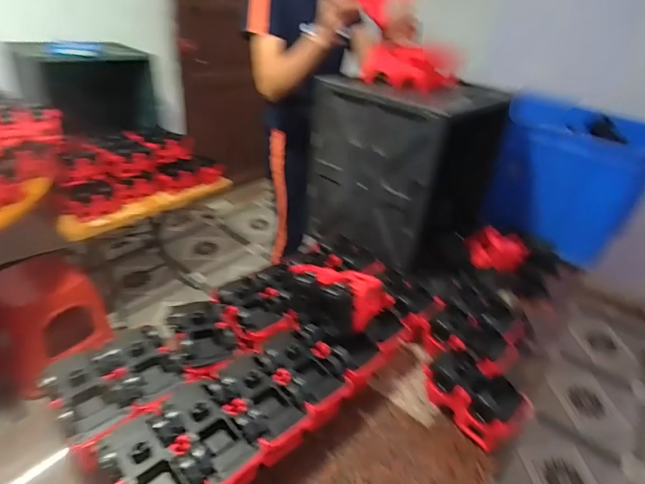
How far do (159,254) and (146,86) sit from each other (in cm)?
94.7

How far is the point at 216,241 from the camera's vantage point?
2.337 m

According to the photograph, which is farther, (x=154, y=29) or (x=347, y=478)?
(x=154, y=29)

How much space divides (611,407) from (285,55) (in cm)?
174.6

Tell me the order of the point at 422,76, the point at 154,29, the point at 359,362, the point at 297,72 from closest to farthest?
the point at 359,362 < the point at 422,76 < the point at 297,72 < the point at 154,29

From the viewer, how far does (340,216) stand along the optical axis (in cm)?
104.5

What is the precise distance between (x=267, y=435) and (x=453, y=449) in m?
0.314

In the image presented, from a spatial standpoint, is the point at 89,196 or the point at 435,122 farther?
the point at 89,196

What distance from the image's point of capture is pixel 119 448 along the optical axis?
1.612 feet

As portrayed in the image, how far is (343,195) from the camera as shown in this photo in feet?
3.286

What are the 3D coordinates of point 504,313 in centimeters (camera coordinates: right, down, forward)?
(37.0, 14.6, 80.8)

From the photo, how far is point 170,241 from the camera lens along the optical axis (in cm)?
237.0

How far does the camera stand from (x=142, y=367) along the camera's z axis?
597 mm

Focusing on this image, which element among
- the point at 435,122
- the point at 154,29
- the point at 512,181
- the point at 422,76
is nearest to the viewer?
the point at 435,122

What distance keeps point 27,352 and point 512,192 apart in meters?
1.713

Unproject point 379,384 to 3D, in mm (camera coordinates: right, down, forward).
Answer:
(107, 269, 748)

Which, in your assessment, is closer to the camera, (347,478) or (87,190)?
(347,478)

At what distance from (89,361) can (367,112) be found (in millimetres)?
724

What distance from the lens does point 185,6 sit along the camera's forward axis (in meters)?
2.257

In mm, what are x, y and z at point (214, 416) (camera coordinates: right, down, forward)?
(-148, 238, 541)

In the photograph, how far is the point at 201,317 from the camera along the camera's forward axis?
0.704 metres

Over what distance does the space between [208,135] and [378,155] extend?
6.793ft

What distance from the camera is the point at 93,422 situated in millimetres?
525
